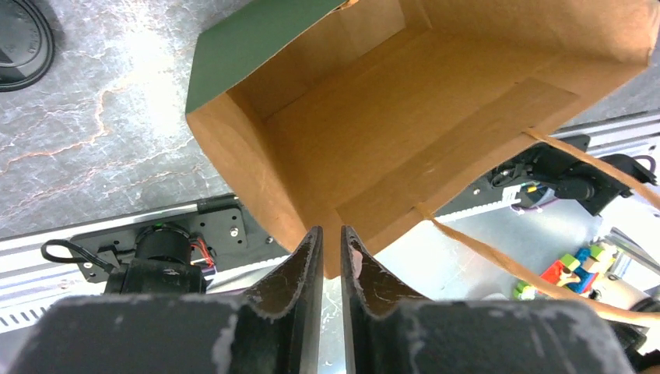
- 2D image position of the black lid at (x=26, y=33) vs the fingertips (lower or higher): higher
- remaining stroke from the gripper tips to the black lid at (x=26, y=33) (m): 0.209
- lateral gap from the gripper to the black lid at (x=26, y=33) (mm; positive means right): -265
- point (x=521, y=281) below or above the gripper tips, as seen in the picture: below
